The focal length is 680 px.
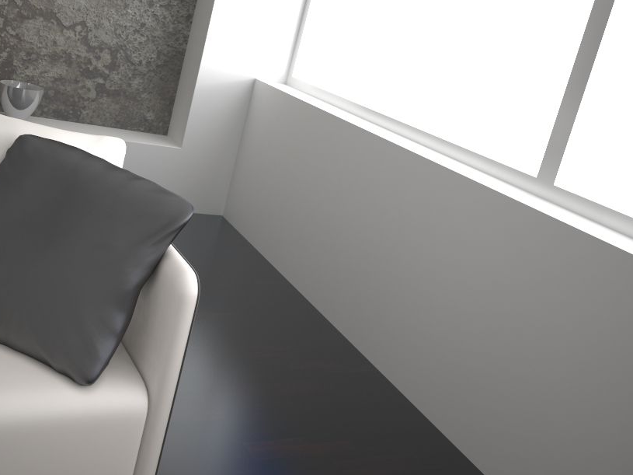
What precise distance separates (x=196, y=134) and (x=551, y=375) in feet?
8.16

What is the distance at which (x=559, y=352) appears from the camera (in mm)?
2116

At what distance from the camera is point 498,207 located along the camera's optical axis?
2.34m

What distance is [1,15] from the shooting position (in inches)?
135

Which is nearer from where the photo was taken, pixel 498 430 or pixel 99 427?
pixel 99 427

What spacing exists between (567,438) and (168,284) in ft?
4.18

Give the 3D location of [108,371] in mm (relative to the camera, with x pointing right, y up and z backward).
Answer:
(-478, -304, -1609)

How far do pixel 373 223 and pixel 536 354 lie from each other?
944 mm

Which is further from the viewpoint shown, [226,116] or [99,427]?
[226,116]

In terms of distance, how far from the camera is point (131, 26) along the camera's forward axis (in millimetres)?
3772

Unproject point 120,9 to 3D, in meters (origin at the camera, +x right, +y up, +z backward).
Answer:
(-1.10, 1.28, -3.71)

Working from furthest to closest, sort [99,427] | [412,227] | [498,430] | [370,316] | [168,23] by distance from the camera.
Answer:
[168,23] > [370,316] > [412,227] > [498,430] > [99,427]

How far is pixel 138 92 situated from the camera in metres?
3.95

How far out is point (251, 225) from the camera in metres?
3.88

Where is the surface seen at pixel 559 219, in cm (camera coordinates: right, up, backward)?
(75, 6, -214)

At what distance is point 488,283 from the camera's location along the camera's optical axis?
236 centimetres

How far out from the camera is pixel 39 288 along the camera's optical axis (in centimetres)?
158

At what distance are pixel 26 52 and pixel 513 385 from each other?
116 inches

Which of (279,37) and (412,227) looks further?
(279,37)

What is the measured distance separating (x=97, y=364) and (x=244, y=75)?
2.70 meters

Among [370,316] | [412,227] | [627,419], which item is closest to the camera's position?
[627,419]

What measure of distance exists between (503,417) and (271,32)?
254 centimetres

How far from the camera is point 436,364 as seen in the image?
2558 mm
